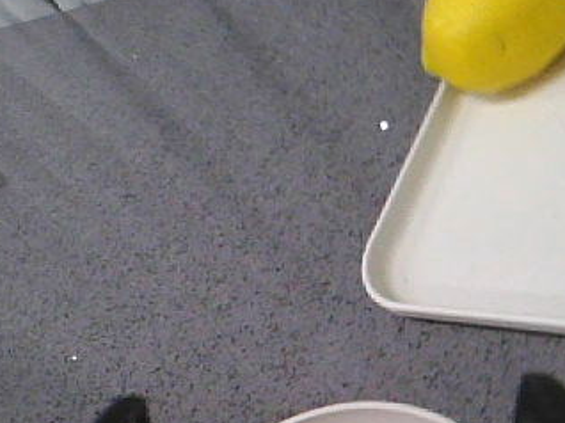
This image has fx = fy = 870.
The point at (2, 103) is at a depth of 859 mm.
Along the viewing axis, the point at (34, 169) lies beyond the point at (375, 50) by 182 mm.
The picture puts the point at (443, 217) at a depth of 394 mm.
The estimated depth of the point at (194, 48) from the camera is 680 mm.
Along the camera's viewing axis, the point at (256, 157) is 526 mm out.
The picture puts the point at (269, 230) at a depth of 470 mm.
